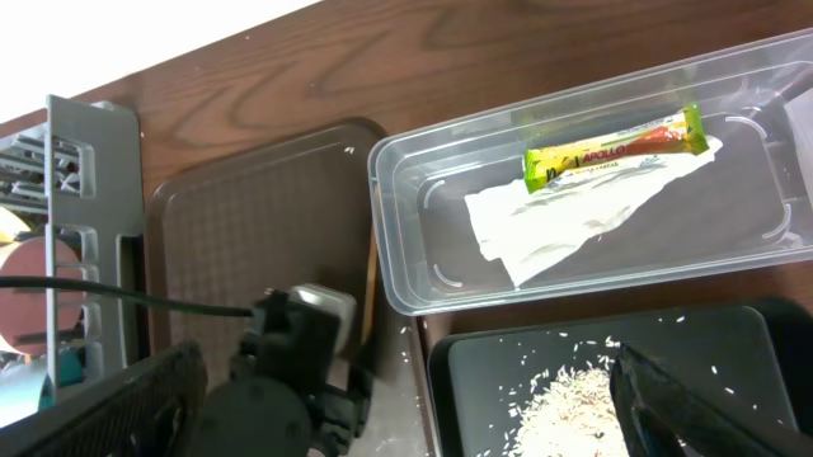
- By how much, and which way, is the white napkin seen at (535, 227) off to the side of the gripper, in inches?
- right: 4.3 in
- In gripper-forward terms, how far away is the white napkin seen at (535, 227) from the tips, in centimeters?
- ~24.3 cm
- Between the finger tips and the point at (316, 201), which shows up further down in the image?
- the finger tips
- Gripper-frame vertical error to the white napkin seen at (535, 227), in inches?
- down: 2.9 in
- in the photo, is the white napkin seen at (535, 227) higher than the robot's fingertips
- yes
